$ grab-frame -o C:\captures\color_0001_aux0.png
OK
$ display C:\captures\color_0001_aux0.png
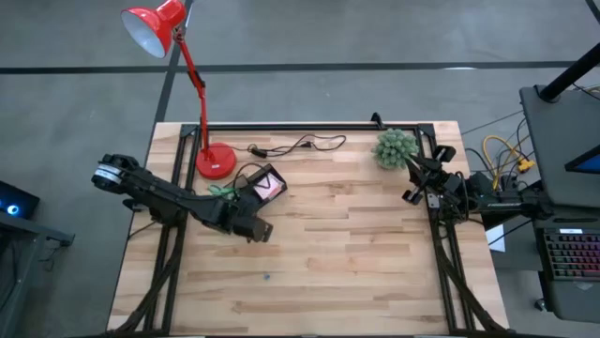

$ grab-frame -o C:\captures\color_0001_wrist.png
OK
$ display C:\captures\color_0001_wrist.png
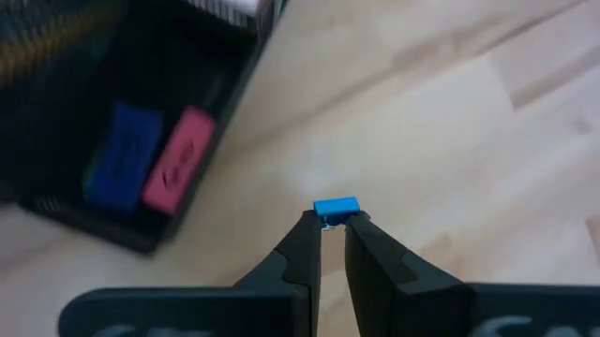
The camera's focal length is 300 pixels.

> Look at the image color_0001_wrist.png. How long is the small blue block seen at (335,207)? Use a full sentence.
In real life, the small blue block seen at (335,207) is about 1.4 centimetres long.
